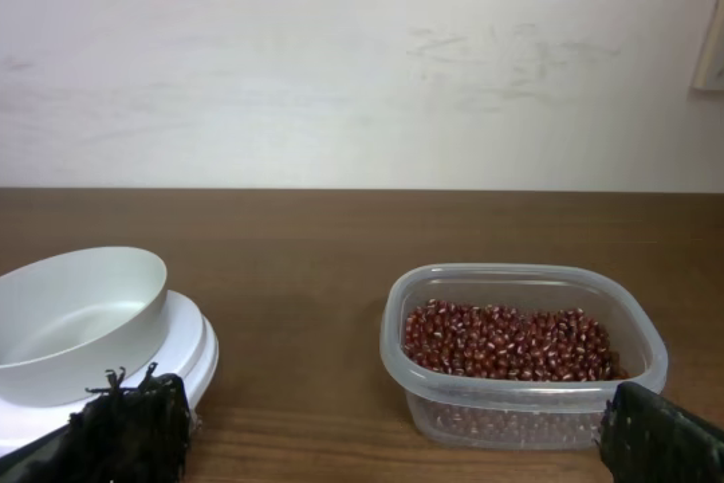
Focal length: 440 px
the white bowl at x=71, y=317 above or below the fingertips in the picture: Above.
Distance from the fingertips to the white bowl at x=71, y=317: 326 millimetres.
